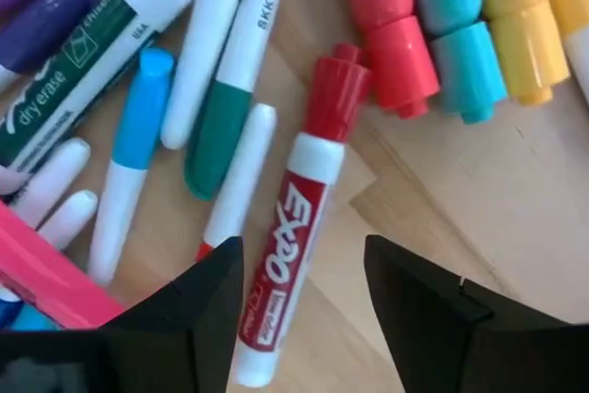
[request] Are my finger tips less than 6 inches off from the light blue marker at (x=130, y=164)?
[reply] yes
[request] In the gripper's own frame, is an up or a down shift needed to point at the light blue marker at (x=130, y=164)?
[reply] up
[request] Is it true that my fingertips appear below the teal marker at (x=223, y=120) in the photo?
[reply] yes
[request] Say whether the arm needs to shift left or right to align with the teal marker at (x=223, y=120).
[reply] left
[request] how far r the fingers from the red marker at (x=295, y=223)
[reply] 0.012 meters
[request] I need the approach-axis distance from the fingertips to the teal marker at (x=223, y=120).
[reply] 0.017 meters
